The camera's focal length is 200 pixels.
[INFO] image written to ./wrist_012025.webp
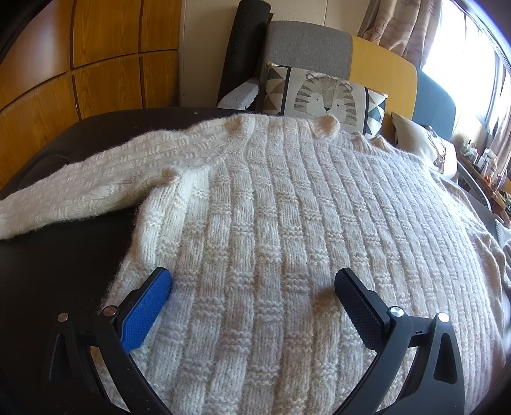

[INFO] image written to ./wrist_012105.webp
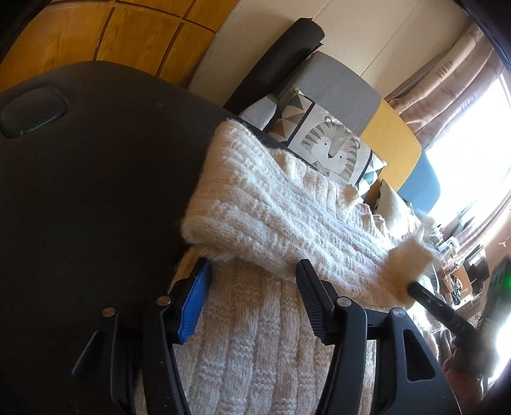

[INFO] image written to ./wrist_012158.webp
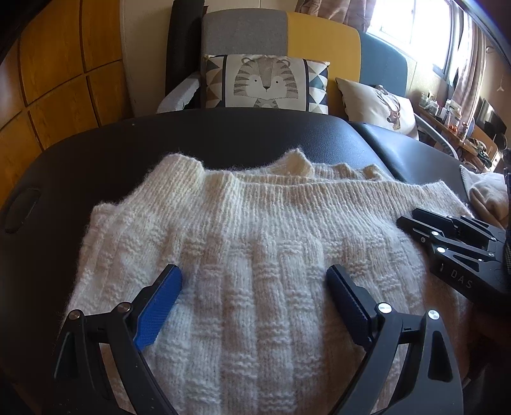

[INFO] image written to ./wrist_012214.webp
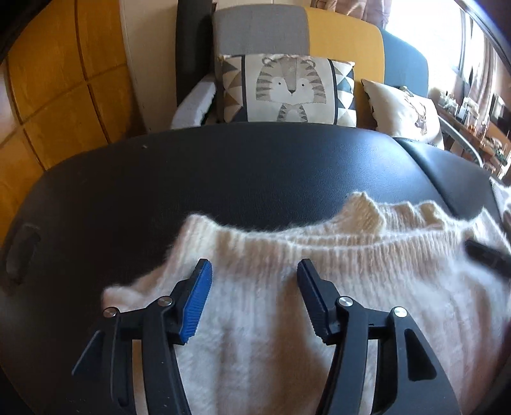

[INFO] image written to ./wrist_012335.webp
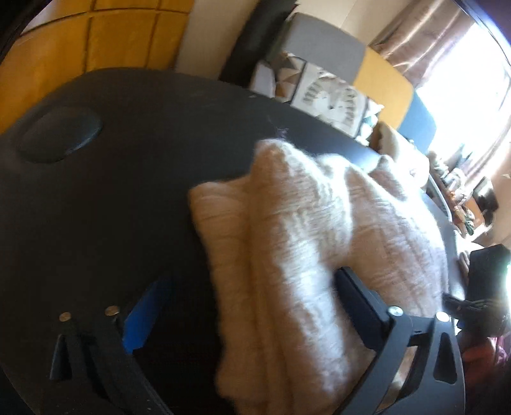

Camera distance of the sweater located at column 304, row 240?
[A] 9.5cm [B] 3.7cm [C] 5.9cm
A
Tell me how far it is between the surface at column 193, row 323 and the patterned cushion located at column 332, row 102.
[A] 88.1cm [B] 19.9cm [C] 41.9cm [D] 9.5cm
A
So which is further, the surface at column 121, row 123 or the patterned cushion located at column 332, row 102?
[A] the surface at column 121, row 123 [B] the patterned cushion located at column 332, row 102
B
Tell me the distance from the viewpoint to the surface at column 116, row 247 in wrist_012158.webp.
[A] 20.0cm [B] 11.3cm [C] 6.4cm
B
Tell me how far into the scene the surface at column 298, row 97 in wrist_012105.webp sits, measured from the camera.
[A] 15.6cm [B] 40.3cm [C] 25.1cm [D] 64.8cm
D
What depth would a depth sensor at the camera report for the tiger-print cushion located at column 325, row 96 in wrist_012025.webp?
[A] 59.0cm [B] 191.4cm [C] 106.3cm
A
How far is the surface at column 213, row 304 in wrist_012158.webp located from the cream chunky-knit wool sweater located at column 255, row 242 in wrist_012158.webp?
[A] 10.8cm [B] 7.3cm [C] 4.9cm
C
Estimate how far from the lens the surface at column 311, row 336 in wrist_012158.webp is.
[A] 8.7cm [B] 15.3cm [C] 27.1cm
A
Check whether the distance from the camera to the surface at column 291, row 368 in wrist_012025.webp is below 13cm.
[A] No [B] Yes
B
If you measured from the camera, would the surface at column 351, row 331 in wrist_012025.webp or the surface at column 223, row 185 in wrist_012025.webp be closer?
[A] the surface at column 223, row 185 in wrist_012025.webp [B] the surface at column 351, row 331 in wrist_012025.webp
B
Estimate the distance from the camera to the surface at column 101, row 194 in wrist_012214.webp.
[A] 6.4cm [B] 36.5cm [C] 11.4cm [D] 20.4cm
D
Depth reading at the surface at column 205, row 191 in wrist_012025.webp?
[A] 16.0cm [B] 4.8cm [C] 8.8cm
A
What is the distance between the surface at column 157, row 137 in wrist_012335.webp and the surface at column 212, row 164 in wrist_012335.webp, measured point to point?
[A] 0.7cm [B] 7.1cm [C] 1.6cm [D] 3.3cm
B
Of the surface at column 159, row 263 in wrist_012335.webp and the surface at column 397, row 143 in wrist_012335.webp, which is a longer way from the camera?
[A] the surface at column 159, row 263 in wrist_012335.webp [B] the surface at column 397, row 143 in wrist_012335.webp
B
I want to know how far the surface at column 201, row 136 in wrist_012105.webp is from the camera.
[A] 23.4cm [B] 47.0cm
A
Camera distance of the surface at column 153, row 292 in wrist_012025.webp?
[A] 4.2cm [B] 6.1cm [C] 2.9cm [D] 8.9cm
D
